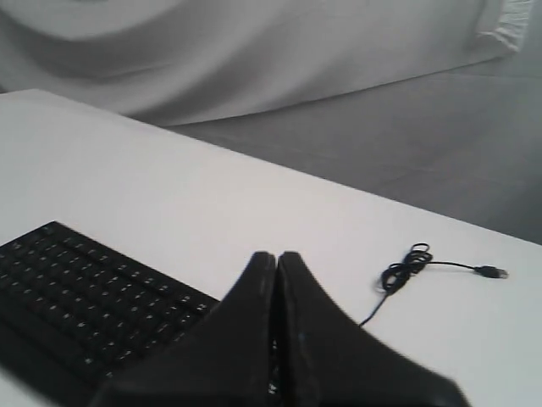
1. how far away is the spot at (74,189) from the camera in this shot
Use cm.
61.5 cm
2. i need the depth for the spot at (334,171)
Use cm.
126.5 cm
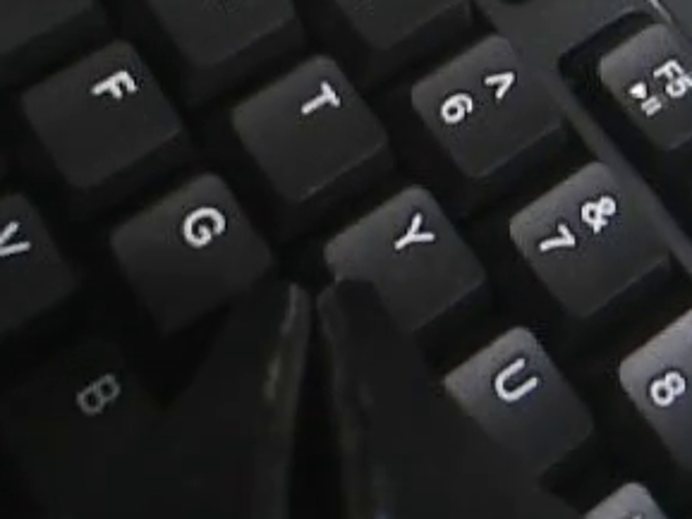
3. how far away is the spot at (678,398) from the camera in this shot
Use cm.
13.0 cm
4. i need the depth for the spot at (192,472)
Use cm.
8.1 cm
